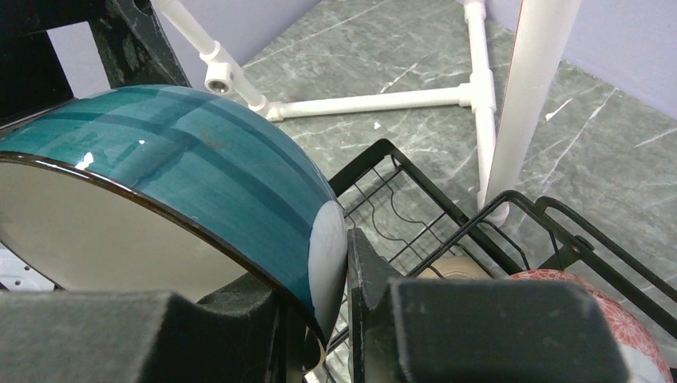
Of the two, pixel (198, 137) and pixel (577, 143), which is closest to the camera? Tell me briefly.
Pixel (198, 137) is closer to the camera.
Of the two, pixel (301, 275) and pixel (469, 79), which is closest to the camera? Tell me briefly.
Pixel (301, 275) is closer to the camera.
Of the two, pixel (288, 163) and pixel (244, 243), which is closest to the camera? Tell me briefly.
Pixel (244, 243) is closer to the camera.
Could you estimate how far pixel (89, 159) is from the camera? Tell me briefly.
7.0 centimeters from the camera.
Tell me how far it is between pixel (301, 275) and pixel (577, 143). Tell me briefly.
I'd say 51.4 centimeters.
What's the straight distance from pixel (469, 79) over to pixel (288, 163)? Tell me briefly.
Just about 53.3 centimeters.
